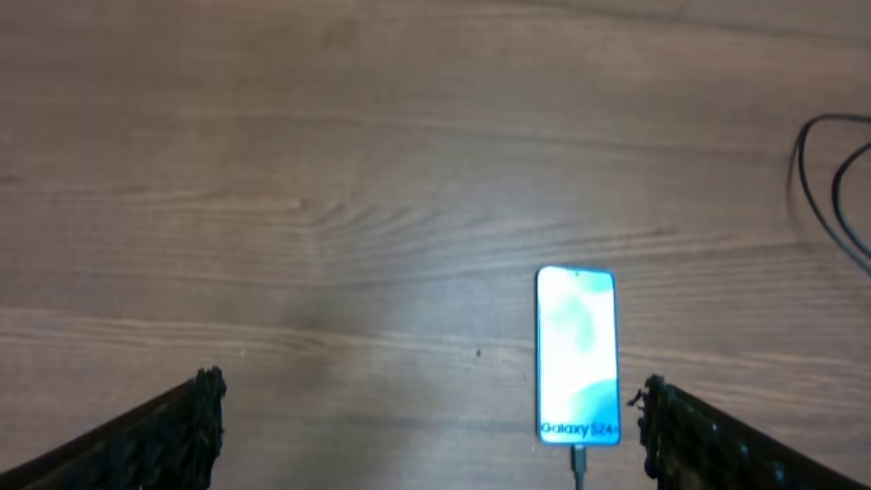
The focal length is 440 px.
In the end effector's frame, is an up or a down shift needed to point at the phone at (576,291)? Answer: down
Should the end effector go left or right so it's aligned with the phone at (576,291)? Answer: right
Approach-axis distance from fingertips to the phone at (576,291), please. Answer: about 11.3 in
